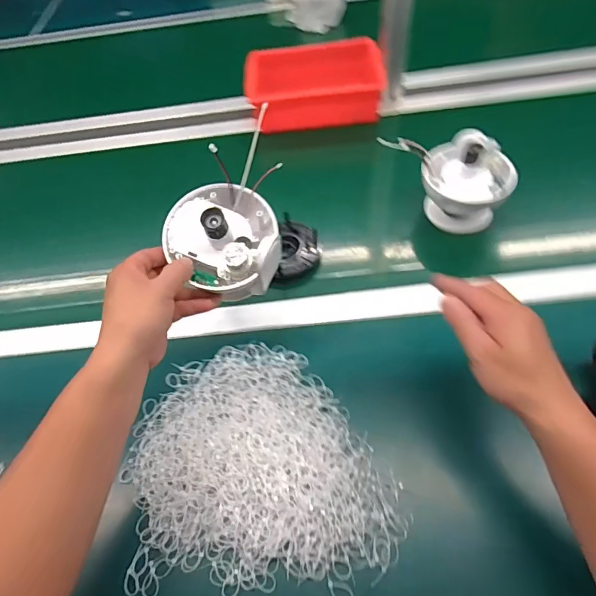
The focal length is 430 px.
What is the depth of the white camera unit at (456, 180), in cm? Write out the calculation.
Opposite edges: (377, 138), (516, 187)
True size ≈ 20.8 cm
Size in pixels = sqrt((516 - 377)^2 + (187 - 138)^2) = 147 px
Depth = focal length * true size / size in pixels = 430 * 20.8 / 147 = 60.8 cm
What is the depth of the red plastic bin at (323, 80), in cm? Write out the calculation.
Opposite edges: (243, 93), (385, 76)
True size ≈ 26.9 cm
Size in pixels = sqrt((385 - 243)^2 + (93 - 76)^2) = 143 px
Depth = focal length * true size / size in pixels = 430 * 26.9 / 143 = 80.9 cm
